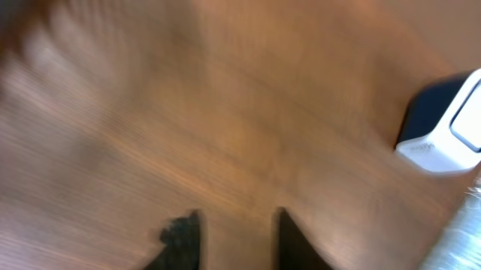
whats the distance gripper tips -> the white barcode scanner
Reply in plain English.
The straight-line distance between the gripper tips and the white barcode scanner is 32.1 cm.
